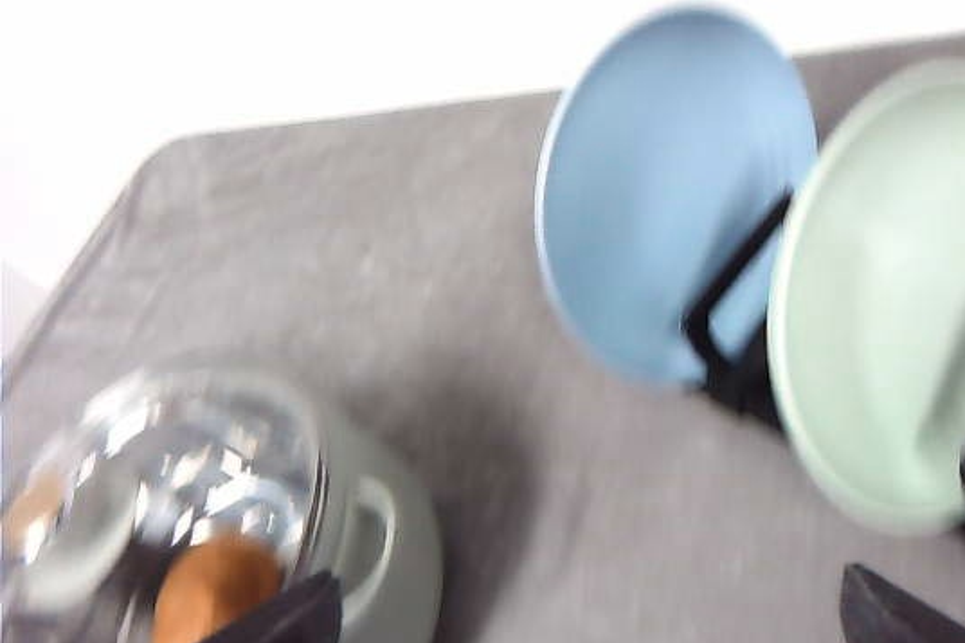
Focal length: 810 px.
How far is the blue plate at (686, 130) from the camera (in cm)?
43.1
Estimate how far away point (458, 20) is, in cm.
72.5
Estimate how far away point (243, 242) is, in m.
0.808
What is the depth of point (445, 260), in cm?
68.3
